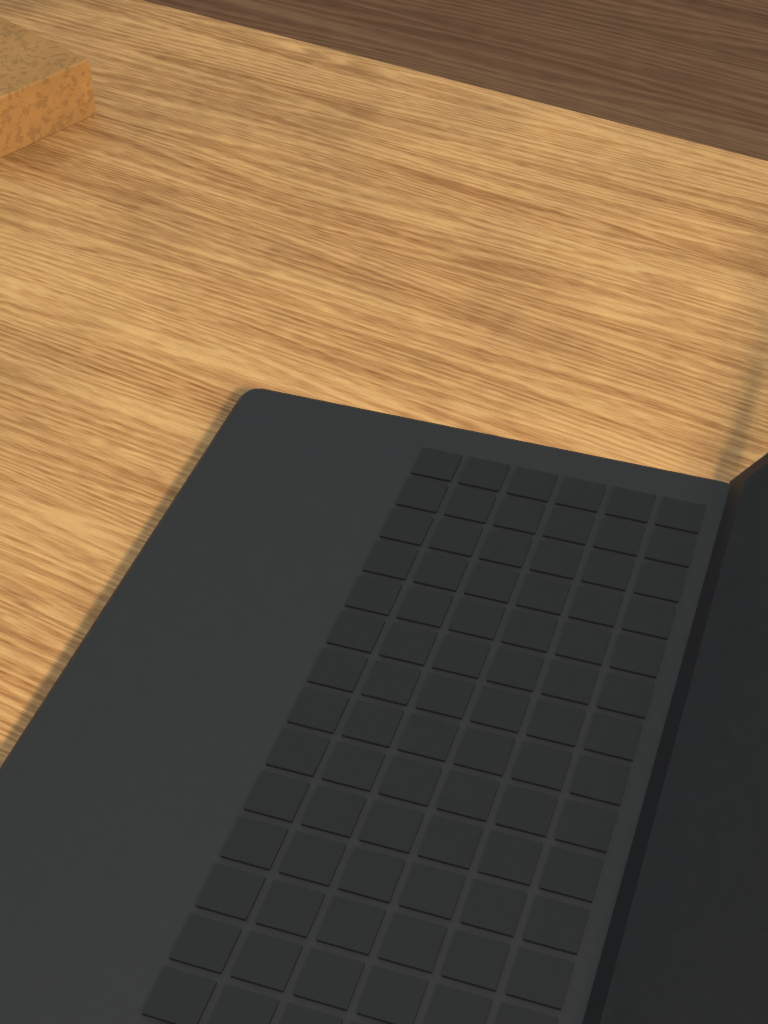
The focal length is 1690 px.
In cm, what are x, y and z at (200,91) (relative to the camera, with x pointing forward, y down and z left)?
(90.6, -22.6, 9.8)

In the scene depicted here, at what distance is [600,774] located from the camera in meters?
0.54

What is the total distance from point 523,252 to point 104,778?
35.8 centimetres

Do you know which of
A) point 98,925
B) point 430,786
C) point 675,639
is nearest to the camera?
point 98,925

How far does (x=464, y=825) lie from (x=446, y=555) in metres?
0.12

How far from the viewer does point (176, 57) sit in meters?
0.94

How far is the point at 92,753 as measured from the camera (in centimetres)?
54.5

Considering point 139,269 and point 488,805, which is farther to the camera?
point 139,269

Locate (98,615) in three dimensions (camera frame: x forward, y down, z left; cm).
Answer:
(60.9, 3.7, 10.3)

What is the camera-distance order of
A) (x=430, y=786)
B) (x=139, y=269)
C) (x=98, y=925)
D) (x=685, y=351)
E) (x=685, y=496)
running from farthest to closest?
(x=139, y=269) → (x=685, y=351) → (x=685, y=496) → (x=430, y=786) → (x=98, y=925)

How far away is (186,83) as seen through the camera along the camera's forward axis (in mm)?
913

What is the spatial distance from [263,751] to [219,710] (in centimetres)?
2.4

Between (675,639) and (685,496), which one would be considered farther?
(685,496)

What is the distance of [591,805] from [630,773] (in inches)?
0.76

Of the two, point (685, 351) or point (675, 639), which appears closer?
point (675, 639)

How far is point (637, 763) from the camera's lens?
54.0 centimetres

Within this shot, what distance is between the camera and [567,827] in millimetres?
520

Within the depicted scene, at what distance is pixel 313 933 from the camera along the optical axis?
0.49m

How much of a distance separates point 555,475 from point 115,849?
229 mm

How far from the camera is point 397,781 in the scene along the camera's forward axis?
53.4cm

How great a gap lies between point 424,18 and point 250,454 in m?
1.81

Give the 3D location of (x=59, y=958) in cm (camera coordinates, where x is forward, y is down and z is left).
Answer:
(48.7, 12.9, 9.4)

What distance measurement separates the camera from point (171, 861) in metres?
0.51
